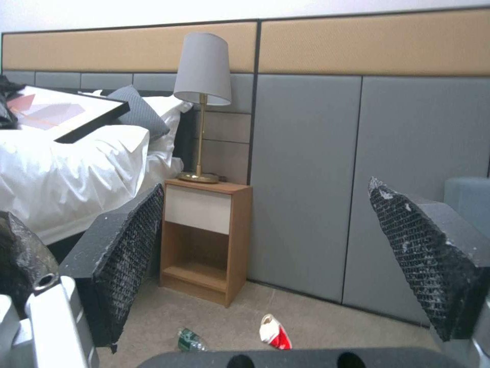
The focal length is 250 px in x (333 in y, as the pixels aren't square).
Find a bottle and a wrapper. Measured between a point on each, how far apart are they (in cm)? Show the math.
Bottle: at (190, 339), depth ≈ 87.4 cm
Wrapper: at (274, 331), depth ≈ 98.9 cm
Gap across the image ≈ 31.4 cm
Depth gap = 98.9 - 87.4 = 11.5 cm
Straight-line distance = sqrt(gap across the image^2 + depth gap^2) = sqrt(31.4^2 + 11.5^2) = 33.4 cm
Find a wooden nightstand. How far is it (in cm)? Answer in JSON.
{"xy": [206, 238], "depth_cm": 139.8}
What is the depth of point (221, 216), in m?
1.093
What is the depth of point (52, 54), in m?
1.855
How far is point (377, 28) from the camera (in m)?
1.198
